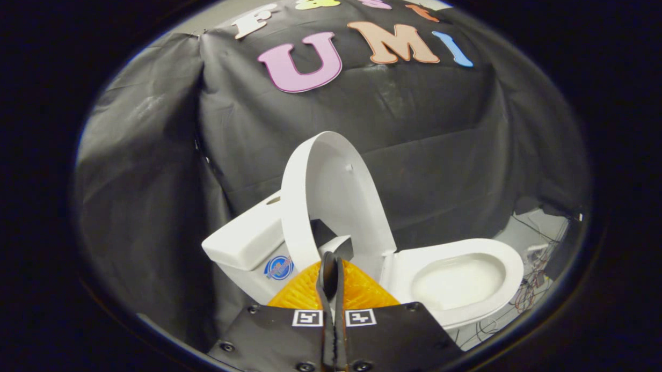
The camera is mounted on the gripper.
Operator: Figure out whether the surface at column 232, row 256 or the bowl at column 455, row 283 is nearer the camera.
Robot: surface at column 232, row 256
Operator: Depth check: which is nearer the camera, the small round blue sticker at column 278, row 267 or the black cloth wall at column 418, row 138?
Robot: small round blue sticker
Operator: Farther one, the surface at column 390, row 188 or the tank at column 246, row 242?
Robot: surface at column 390, row 188
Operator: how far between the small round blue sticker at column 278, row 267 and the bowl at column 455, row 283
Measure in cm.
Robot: 45.0
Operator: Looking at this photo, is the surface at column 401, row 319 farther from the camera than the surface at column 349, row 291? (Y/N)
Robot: N
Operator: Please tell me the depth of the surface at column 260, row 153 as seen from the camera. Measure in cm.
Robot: 59.5
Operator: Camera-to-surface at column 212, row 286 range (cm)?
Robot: 32.0
